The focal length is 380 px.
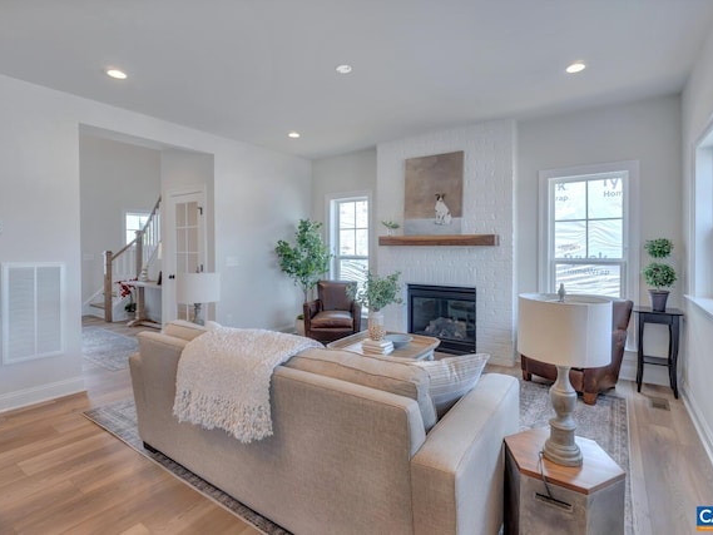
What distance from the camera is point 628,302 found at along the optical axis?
3.43m

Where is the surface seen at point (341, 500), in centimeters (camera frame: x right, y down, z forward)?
(-6, 88, 145)

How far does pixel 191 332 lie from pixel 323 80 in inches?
92.4

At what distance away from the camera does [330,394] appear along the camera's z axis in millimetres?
1440

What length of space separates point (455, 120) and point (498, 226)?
1.28m

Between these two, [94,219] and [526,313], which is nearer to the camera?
[526,313]

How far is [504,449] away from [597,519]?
380 millimetres

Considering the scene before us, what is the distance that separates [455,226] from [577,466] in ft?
11.4

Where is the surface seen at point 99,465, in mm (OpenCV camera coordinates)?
(-1540, 1187, 2297)

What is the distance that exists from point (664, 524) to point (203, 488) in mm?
2293

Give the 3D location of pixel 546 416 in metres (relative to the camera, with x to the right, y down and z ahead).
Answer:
(1.45, 1.13, 2.93)

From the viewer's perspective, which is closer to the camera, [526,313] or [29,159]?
[526,313]

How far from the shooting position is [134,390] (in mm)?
2400

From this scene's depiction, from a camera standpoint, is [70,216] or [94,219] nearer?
[70,216]

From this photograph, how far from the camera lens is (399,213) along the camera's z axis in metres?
5.03

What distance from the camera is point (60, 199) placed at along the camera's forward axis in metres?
3.40

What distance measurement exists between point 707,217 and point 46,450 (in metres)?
4.99

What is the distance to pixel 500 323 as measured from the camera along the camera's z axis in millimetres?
4332

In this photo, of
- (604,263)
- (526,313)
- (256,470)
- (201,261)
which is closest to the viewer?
(526,313)

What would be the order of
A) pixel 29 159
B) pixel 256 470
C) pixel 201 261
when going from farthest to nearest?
pixel 201 261
pixel 29 159
pixel 256 470

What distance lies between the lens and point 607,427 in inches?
109

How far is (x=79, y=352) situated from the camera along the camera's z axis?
11.6 feet

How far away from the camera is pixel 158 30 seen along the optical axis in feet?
8.27
